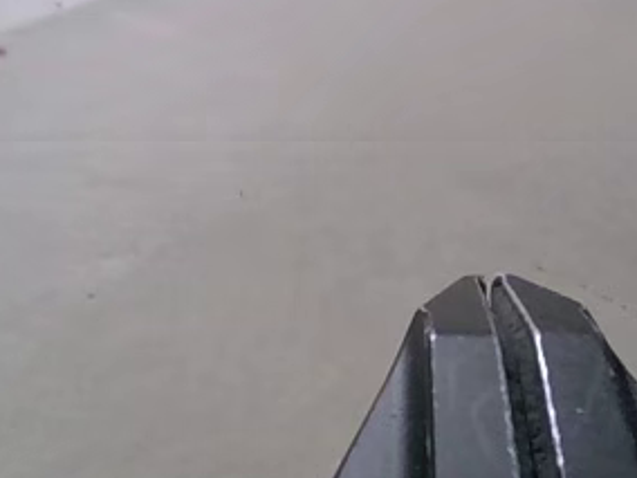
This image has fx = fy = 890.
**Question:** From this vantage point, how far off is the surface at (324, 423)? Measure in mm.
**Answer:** 173 mm

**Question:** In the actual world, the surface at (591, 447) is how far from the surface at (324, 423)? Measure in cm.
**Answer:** 11.2 cm

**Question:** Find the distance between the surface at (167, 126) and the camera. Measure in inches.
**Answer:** 8.9 in

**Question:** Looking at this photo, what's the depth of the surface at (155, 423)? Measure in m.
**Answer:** 0.164 m

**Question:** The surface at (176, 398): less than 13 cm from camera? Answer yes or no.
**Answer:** no

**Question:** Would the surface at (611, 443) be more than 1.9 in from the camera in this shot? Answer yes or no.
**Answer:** yes

